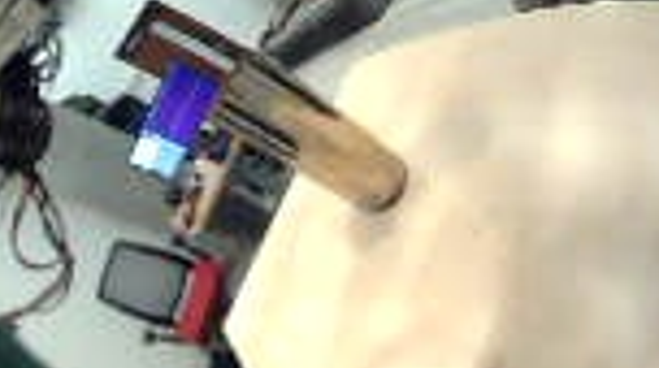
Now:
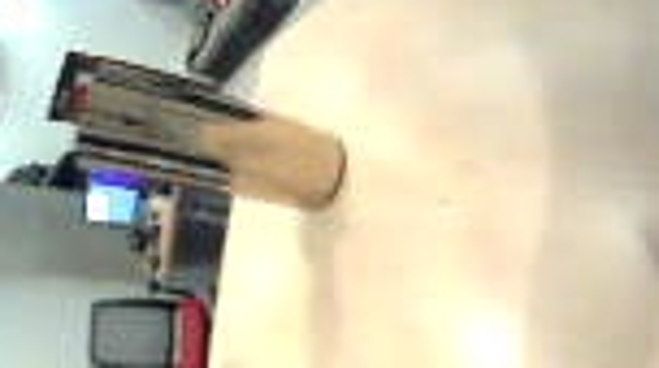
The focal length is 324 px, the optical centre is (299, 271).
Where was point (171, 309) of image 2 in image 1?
[186, 267]
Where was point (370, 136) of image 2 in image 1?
[431, 165]
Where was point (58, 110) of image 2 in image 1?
[126, 51]
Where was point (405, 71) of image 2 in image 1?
[473, 124]
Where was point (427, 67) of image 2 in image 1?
[491, 126]
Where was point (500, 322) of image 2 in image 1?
[495, 324]
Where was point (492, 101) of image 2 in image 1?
[531, 168]
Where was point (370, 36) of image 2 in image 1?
[453, 85]
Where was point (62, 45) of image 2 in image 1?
out of view
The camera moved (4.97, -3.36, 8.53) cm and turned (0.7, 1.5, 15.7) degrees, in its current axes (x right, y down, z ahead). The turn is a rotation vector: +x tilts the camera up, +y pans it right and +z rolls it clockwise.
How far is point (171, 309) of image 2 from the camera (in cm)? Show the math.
Same point in image 1: (186, 267)
Lens distortion: small
With the camera's turn undone = (186, 267) rotated by (-0.7, -1.5, -15.7) degrees = (180, 303)
Parallax in x = 180 - 171 = 9 px, too small to triangulate
Estimated depth ≈ 203.3 cm
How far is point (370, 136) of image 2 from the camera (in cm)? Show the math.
Same point in image 1: (431, 165)
Lens distortion: too large to triangulate
Estimated depth ≈ 34.2 cm
